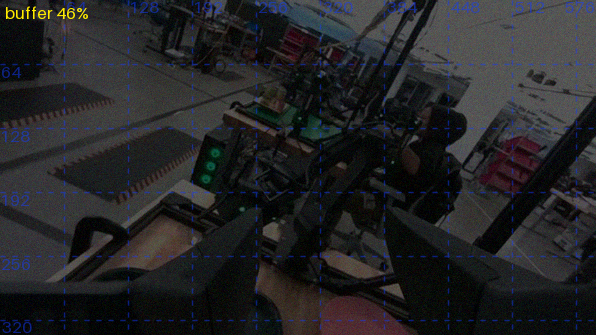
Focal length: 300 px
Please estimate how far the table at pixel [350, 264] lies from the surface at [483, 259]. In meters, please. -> Straight line: 0.88 m.
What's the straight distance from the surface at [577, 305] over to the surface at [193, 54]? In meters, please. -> Just about 6.33 m.
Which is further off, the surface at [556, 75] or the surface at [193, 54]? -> the surface at [193, 54]
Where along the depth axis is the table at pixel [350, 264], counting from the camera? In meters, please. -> Close to 0.90 m.
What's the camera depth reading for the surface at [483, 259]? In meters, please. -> 0.07 m, roughly.
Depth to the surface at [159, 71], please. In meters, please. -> Depth: 4.86 m.
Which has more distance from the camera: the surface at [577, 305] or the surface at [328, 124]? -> The surface at [328, 124] sits farther back.
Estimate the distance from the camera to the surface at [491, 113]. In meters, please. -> Looks like 4.92 m.
